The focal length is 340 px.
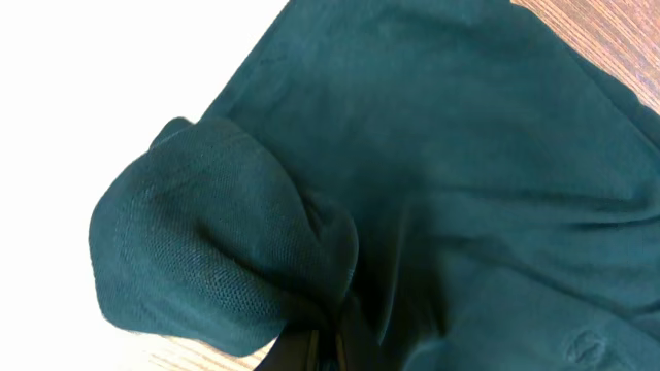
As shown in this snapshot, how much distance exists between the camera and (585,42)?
0.223 metres

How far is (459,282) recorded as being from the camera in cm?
23.1

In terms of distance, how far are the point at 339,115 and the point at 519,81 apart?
0.121 metres

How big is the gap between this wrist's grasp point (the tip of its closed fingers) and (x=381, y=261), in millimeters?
128

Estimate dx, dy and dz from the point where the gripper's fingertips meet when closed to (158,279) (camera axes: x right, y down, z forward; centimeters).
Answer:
(-4.9, -0.6, 0.2)

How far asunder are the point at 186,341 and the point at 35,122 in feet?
0.504

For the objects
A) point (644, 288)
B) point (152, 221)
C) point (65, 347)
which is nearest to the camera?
point (152, 221)

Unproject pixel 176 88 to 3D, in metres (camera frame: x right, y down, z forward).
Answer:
(-0.084, -0.054, 0.182)

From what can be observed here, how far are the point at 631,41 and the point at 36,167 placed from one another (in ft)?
1.249

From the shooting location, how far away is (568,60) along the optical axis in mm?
216

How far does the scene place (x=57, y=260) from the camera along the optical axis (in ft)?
0.622

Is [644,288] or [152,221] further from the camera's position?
[644,288]

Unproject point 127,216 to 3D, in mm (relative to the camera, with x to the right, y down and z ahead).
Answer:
(-60, 9, 99)

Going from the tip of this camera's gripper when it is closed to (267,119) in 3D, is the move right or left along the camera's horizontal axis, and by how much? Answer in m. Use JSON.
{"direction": "left", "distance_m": 0.036}

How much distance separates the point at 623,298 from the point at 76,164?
15.32 inches

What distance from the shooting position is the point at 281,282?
0.105 meters

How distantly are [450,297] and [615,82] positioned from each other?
187mm

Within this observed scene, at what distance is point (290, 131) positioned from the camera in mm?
201

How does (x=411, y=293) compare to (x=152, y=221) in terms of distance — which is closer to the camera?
(x=152, y=221)

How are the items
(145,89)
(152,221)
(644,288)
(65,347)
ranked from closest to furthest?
1. (152,221)
2. (145,89)
3. (65,347)
4. (644,288)

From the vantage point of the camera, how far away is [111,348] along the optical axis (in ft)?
0.680

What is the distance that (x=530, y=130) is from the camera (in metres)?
0.225

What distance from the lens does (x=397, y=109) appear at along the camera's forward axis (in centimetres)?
20.9

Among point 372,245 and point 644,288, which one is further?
point 644,288

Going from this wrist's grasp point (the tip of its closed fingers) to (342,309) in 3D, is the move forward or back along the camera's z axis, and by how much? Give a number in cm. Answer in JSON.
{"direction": "back", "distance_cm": 1.8}

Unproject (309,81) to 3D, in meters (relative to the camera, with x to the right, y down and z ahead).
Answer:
(-0.012, -0.061, 0.197)

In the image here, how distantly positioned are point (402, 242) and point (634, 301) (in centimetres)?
20.4
